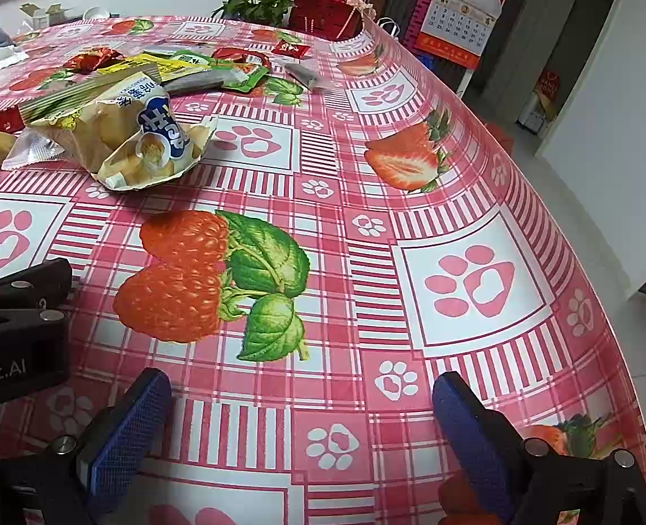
The distance from the camera to the point at x=561, y=232 is 12.5 cm.
Relative to the camera, the point at x=103, y=99 sits at a depth of 14.0 cm.
In the real scene, the point at x=554, y=57 and the point at x=359, y=377 are separated by 387.9 cm, point to point.
As far as I can tell, the point at x=214, y=308 is 13.8 cm from the camera.
The distance of the point at x=214, y=308 from the point at x=351, y=439 is about 7.6 cm.
